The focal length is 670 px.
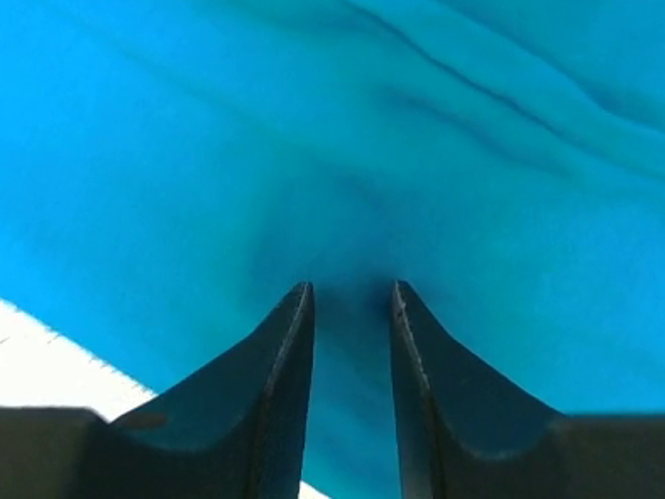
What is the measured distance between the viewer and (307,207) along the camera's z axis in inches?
5.75

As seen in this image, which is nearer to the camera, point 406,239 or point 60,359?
point 406,239

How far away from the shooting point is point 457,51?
0.428 ft

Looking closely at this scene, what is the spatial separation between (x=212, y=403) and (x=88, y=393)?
111 millimetres

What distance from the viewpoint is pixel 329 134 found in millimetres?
140

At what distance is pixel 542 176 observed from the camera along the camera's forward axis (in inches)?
5.31

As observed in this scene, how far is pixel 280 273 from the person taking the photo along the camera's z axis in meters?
0.152

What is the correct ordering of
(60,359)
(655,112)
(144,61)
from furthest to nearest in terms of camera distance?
1. (60,359)
2. (144,61)
3. (655,112)

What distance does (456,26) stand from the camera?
0.129 meters

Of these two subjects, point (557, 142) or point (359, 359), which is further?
point (359, 359)

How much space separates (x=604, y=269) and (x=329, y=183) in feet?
0.200

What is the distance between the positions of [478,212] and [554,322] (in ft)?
0.097

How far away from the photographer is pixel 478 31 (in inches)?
5.05

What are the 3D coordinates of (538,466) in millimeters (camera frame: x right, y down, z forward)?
(13, 13, 40)

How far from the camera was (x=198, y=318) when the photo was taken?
0.164 m

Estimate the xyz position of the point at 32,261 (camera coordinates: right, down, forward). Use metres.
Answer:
(-0.075, 0.003, 0.169)

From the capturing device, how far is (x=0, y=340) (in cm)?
18.0

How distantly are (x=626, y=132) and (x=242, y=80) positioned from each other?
79 millimetres

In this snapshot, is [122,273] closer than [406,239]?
No

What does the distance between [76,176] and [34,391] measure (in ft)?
0.211

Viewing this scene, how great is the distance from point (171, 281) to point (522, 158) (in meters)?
0.087

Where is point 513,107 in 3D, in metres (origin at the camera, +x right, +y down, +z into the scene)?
(0.037, -0.029, 0.132)

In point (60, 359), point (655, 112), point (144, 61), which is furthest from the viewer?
point (60, 359)
